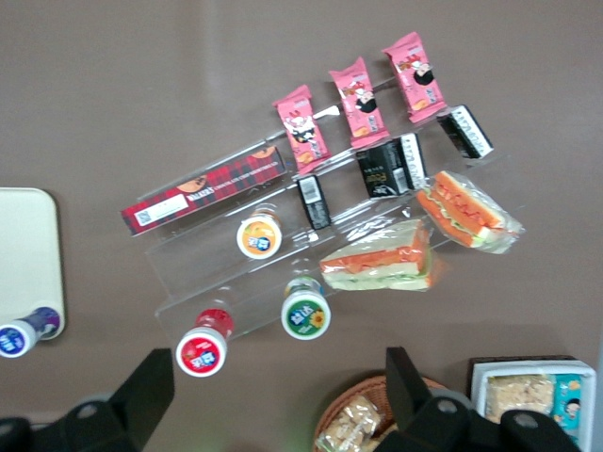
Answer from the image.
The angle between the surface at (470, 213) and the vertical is 20 degrees.
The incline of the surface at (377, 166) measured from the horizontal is 47 degrees.
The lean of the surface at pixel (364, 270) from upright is 49 degrees.
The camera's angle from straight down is 8 degrees.
